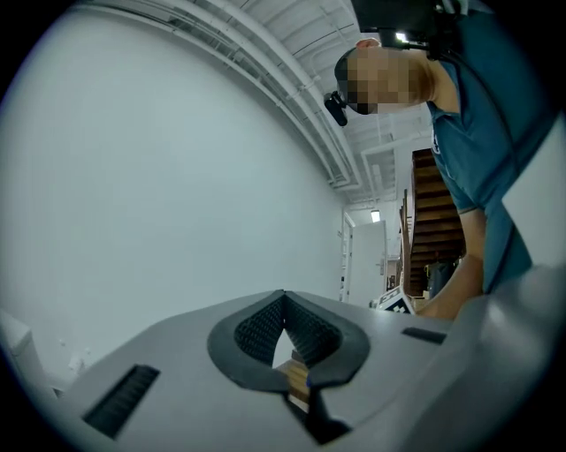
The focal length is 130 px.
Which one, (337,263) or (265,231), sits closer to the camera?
(265,231)

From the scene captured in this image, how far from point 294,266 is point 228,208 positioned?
0.808 metres

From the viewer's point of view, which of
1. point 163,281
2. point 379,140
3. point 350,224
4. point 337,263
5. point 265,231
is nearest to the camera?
point 163,281

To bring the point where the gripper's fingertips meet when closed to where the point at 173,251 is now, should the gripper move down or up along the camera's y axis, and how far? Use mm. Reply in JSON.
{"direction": "down", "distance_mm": 69}

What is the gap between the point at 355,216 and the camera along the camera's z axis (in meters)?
3.481

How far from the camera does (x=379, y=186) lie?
2.104m

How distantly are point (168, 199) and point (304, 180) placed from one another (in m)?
1.371

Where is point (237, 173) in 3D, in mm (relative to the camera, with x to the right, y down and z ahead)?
(-311, -364, 857)

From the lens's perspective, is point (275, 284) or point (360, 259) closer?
point (275, 284)

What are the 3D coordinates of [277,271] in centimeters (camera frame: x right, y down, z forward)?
(-4.6, 37.5, 106.8)

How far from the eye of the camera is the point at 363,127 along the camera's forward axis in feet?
4.628

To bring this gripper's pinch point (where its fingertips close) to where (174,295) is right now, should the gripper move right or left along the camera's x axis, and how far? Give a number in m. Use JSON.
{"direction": "left", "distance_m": 0.540}

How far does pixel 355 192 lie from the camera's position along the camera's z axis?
270.3 cm

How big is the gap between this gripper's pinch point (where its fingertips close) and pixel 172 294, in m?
0.729

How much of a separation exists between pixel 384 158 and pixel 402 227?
179.4 cm

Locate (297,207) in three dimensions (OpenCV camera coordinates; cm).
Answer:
(15.5, -19.2, 137.8)

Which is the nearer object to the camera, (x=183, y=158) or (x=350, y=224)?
(x=183, y=158)

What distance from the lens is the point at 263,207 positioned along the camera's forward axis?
1.013 meters

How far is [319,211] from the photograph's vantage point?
5.856 feet

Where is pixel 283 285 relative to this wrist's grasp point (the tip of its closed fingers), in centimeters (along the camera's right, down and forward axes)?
(-0.2, 47.0, 100.4)

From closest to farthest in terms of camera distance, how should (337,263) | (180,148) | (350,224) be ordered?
(180,148) < (337,263) < (350,224)

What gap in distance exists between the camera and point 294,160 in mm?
1429

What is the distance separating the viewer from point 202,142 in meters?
0.671

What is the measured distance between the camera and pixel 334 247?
2.135 m

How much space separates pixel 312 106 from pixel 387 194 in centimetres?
258.1

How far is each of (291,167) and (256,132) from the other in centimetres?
50.3

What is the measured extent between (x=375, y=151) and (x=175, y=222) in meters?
2.208
